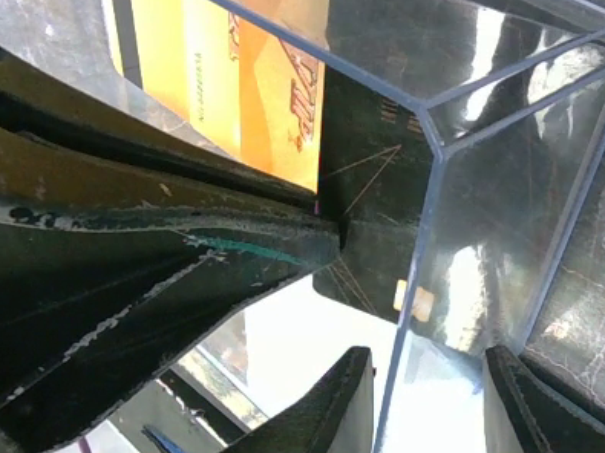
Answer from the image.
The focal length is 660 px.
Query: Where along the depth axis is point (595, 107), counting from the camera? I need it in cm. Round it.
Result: 13cm.
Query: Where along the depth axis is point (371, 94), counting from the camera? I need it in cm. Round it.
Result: 16cm.
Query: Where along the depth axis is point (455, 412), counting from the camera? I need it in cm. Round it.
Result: 19cm.
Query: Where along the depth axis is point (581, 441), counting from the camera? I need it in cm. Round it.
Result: 8cm.
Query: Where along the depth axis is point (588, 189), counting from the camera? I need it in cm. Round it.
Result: 14cm.
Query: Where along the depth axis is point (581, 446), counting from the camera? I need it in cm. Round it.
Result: 8cm.
